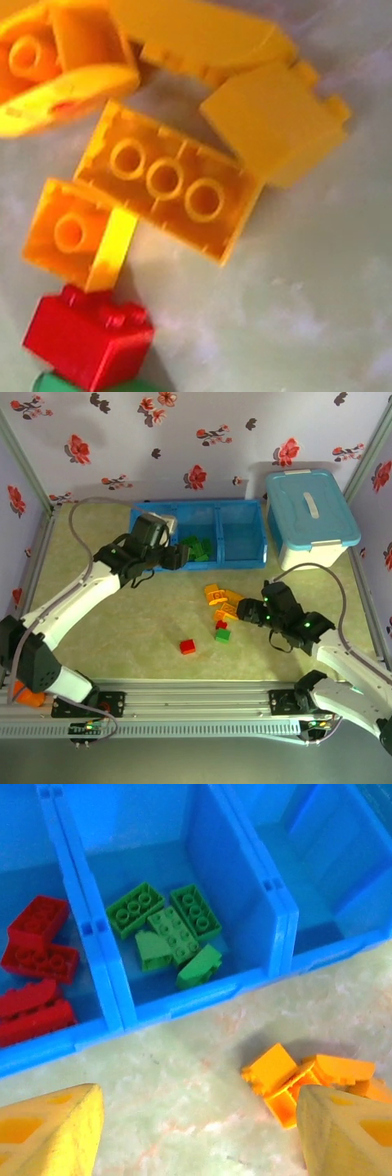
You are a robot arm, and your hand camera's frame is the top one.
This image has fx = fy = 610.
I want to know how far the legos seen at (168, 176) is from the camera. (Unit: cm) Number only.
20.8
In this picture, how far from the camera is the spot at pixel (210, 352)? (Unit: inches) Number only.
8.5
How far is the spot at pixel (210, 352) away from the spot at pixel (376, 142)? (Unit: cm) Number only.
9.1
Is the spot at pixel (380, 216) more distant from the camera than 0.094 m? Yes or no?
yes
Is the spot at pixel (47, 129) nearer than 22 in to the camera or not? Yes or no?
yes
